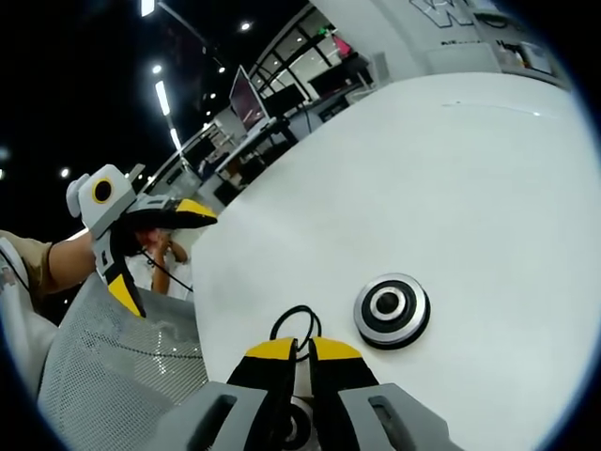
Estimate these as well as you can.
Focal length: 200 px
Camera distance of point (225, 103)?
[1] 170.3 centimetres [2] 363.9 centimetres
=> [2] 363.9 centimetres
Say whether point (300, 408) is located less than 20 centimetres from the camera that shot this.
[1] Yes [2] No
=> [1] Yes
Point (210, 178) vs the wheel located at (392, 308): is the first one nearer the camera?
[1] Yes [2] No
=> [2] No
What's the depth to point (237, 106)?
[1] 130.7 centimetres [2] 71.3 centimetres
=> [2] 71.3 centimetres
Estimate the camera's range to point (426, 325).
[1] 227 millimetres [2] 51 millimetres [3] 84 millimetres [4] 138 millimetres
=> [3] 84 millimetres
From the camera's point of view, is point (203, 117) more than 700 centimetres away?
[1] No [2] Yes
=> [1] No
